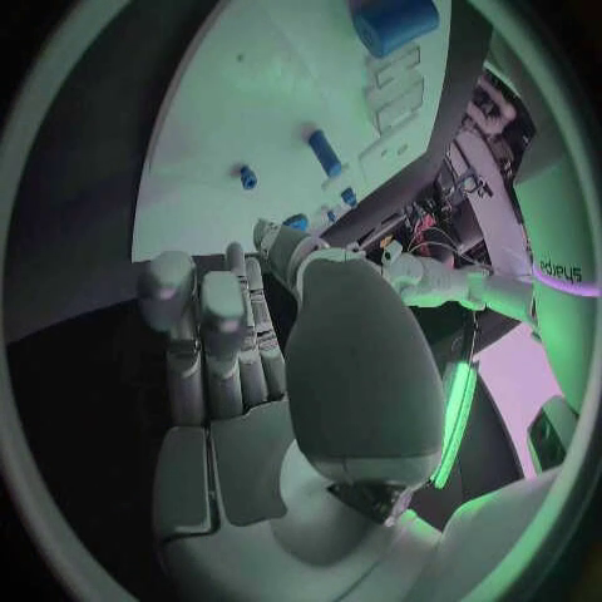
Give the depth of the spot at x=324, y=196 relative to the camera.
The spot at x=324, y=196 sits about 261 millimetres away.

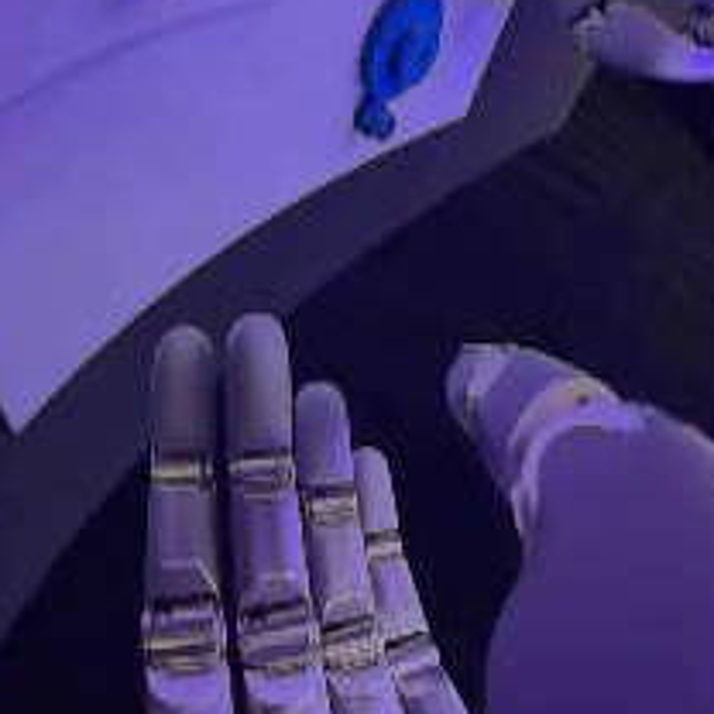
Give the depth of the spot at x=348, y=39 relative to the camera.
The spot at x=348, y=39 sits about 241 millimetres away.

